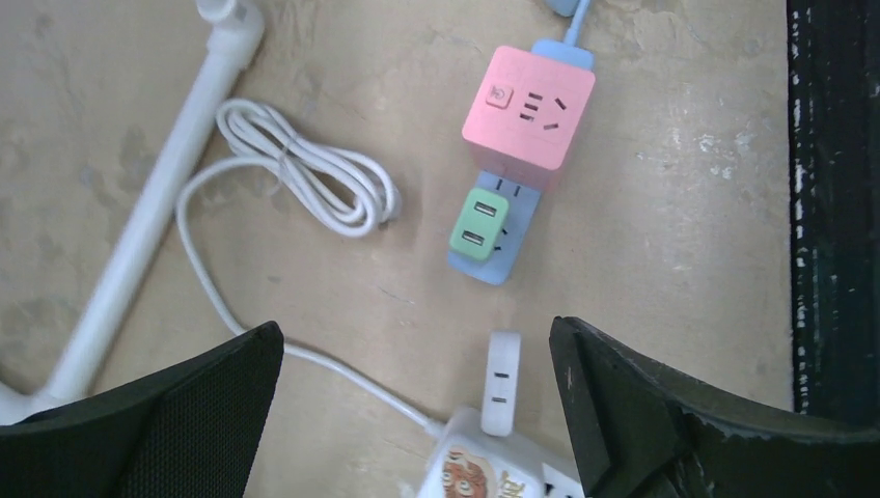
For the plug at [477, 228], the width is 2.6 centimetres.
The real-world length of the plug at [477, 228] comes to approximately 4.1 centimetres.
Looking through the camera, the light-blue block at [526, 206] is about 29.9 centimetres away.
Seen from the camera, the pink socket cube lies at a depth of 24.5 centimetres.
